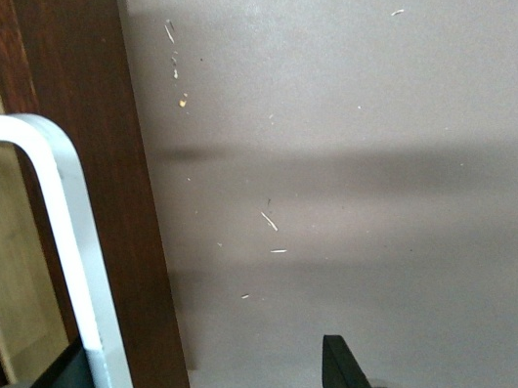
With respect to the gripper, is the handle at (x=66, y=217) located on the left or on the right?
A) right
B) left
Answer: B
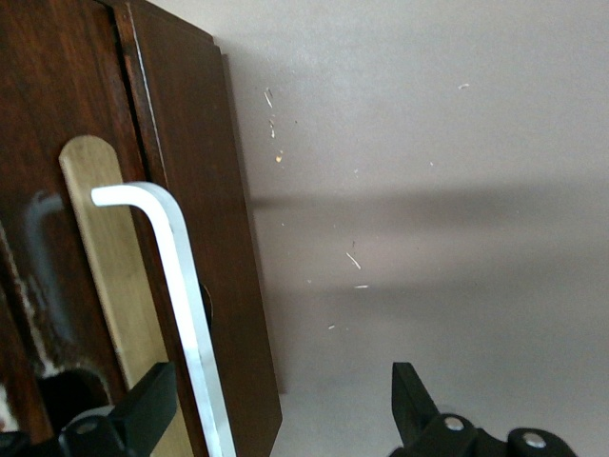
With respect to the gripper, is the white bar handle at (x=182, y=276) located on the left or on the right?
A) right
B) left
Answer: B
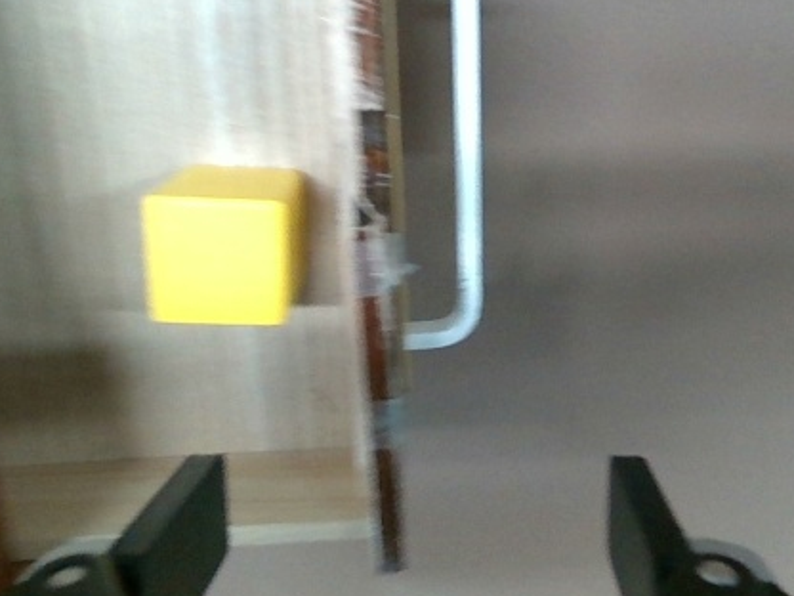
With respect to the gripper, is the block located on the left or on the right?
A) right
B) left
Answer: B
